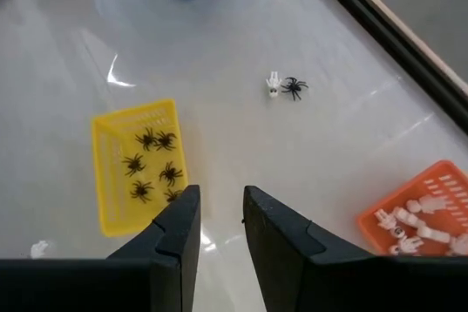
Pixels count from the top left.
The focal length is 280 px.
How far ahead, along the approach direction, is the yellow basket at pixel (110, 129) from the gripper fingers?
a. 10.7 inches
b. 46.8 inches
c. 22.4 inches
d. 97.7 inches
a. 10.7 inches
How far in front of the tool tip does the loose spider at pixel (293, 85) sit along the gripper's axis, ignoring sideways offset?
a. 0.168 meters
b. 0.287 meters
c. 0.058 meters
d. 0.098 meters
b. 0.287 meters
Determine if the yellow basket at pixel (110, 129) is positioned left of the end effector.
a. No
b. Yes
b. Yes
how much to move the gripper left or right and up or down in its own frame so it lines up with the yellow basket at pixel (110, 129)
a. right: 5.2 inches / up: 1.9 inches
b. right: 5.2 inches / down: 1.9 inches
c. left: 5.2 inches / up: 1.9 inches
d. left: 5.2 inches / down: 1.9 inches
d. left: 5.2 inches / down: 1.9 inches
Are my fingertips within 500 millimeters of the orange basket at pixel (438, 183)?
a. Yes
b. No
a. Yes
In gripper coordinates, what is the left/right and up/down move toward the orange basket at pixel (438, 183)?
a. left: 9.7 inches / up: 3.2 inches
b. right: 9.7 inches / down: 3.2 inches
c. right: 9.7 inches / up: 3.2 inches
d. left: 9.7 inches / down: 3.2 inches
b. right: 9.7 inches / down: 3.2 inches
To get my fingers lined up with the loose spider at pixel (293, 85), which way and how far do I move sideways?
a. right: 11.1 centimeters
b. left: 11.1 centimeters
a. right: 11.1 centimeters
